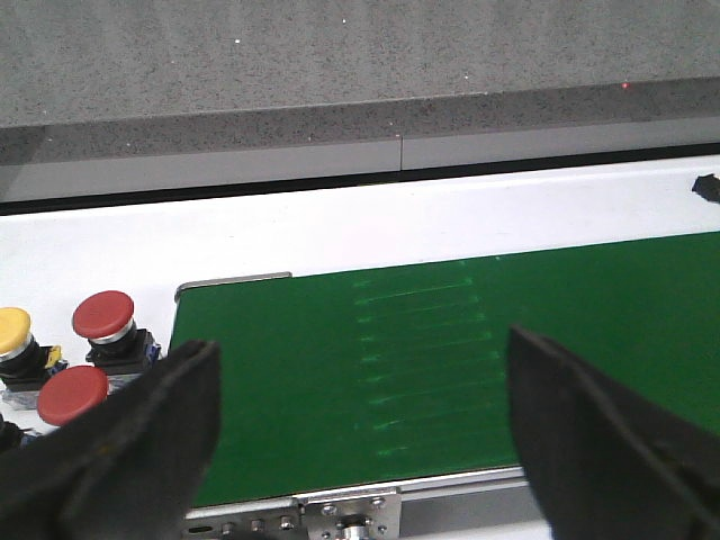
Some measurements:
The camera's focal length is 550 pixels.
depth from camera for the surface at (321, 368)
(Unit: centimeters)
32.6 cm
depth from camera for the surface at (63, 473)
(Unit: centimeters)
6.6 cm
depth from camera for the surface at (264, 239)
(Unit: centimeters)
51.1 cm
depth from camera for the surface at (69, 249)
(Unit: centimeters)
51.0 cm
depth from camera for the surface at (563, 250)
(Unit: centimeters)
38.9 cm
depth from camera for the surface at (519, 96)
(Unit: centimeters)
50.4 cm
